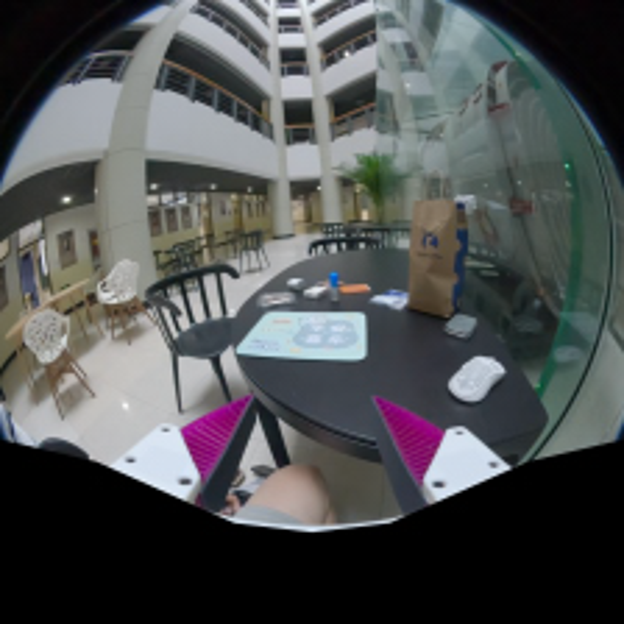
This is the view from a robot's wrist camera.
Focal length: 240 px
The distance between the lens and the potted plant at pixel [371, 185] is 4505 mm.
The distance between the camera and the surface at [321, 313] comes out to 632 mm.
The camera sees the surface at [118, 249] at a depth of 2531 mm.
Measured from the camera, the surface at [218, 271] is 1346 mm away.
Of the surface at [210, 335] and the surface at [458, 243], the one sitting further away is the surface at [210, 335].
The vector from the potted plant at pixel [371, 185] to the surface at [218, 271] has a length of 4349 mm.
